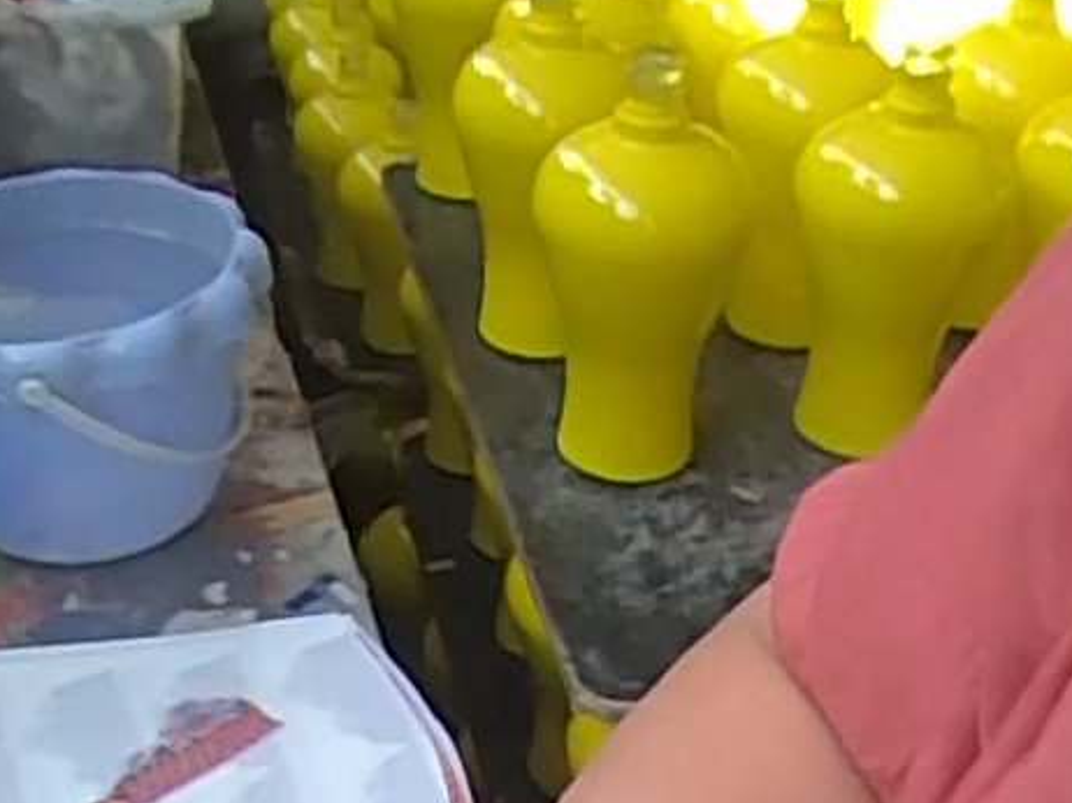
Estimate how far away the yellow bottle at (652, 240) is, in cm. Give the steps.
Endpoints: (639, 57), (682, 470)
True span ≈ 20.8 cm
Span in the image = sqrt((682 - 639)^2 + (470 - 57)^2) = 415 px
Focal length ≈ 1550 px
Distance = focal length * true span / span in the image = 1550 * 20.8 / 415 = 77.7 cm
